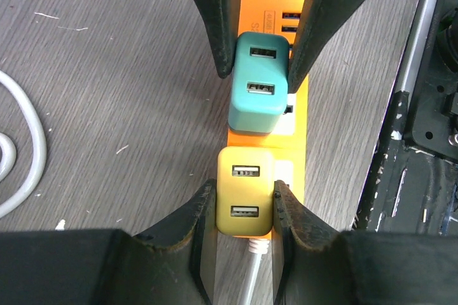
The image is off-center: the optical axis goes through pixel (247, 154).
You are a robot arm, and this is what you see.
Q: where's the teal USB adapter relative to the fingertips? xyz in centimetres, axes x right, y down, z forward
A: 0.7, -3.8, -2.6
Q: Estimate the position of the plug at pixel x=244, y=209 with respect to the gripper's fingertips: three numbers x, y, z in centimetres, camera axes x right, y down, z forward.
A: 0.1, 0.6, -2.8
